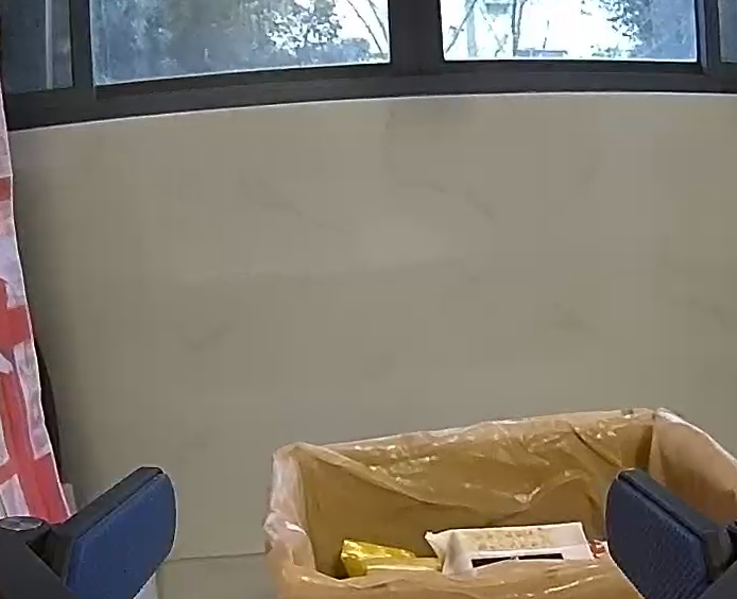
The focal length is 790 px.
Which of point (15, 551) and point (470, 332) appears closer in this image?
point (15, 551)

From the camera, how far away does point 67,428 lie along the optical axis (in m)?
1.596

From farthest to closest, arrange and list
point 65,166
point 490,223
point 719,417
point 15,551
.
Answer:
point 719,417 > point 490,223 > point 65,166 > point 15,551

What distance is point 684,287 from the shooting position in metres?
1.741

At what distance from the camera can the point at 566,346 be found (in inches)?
68.18

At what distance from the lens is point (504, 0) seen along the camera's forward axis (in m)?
1.704

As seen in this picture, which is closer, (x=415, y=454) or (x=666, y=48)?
(x=415, y=454)

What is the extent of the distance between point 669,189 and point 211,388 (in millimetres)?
1092

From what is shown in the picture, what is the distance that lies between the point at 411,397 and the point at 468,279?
281 mm

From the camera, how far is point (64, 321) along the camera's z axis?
1.560 m

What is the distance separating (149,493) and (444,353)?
1576 mm

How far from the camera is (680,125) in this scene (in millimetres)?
1667

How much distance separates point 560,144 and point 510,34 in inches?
11.75

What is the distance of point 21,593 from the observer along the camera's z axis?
8.1cm

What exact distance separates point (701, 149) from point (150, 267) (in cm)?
123.4

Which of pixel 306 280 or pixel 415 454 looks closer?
pixel 415 454

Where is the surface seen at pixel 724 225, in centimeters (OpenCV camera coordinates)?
(82.9, -17.2, 172.4)

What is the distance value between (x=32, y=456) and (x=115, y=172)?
2.534 ft

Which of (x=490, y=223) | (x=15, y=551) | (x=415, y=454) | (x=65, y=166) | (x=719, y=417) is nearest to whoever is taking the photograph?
(x=15, y=551)

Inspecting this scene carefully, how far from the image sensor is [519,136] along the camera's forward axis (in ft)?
5.337

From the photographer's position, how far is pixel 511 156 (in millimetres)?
1634

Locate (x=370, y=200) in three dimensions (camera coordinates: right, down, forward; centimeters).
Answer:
(0.3, -20.1, 161.0)

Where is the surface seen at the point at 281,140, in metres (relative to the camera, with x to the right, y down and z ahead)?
(-0.173, -0.316, 1.566)
